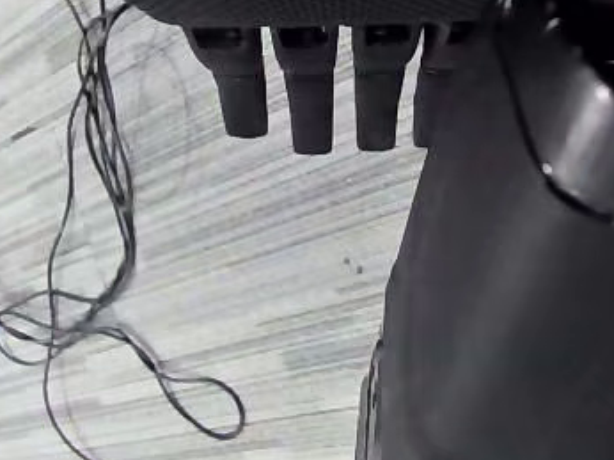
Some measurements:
Query: Give me the range from the camera to pixel (x=169, y=192). (Unit: inches) A rough figure will do. Spell it out.
Result: twenty-eight inches
Query: Estimate, in the real 3D scene, the distance from pixel (x=151, y=137) to pixel (x=419, y=277). (Unit: inches) A rough figure will do. Spell it out.
Result: twenty-seven inches
Query: Report the depth value at pixel (x=151, y=137). (Unit: inches) A rough figure will do. Spell it out.
Result: twenty-eight inches
Query: How long would a straight line from pixel (x=89, y=4) to pixel (x=91, y=354) be in inches? A rough figure will do. Spell it out.
Result: twenty inches
Query: Give the depth of pixel (x=89, y=4) relative to the camera. (Unit: inches) A rough figure will do. Spell it out.
Result: twenty-nine inches
Query: How far is pixel (x=169, y=192) to pixel (x=297, y=162) in inches? A rough figure will do. Spell it out.
Result: eight inches
Query: Is pixel (x=297, y=162) farther from the camera than pixel (x=91, y=354), or is it the other way around?
Result: pixel (x=91, y=354)
